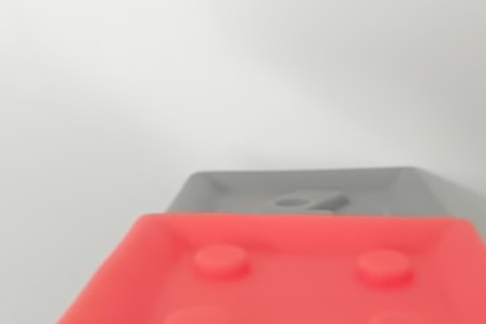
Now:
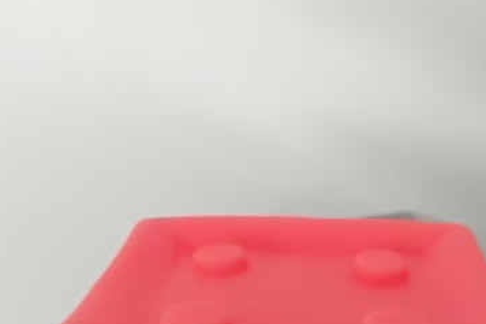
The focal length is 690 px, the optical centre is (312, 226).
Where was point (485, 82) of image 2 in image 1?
out of view
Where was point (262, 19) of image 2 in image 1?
out of view
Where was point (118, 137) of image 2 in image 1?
[1, 10]
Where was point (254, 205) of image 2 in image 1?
[194, 135]
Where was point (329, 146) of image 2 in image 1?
[309, 61]
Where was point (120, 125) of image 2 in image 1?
out of view
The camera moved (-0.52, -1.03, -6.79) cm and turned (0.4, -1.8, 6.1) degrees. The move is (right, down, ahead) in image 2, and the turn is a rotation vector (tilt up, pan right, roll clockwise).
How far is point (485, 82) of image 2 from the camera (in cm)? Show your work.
Match in image 1: out of view, so can't triangulate
Depth by eye ≈ 21.9 cm
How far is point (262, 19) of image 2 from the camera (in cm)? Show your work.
Match in image 1: out of view, so can't triangulate
Depth by eye ≈ 21.3 cm
